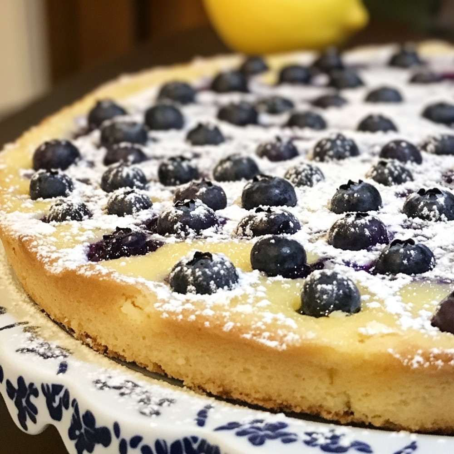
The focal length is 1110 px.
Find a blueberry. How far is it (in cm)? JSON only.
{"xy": [203, 274], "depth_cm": 25.2}
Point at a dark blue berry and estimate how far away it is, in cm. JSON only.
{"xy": [122, 245], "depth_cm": 27.3}
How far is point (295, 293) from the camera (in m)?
0.26
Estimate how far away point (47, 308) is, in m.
0.27
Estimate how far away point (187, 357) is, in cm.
24.9
